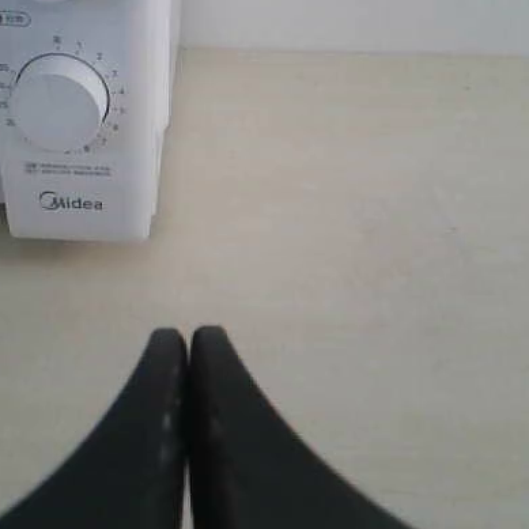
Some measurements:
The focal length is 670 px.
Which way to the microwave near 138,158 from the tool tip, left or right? Left.
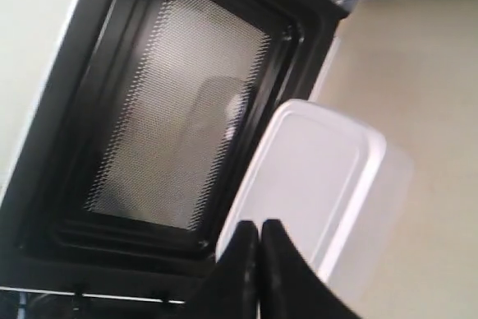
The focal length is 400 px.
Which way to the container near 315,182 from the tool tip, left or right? Right.
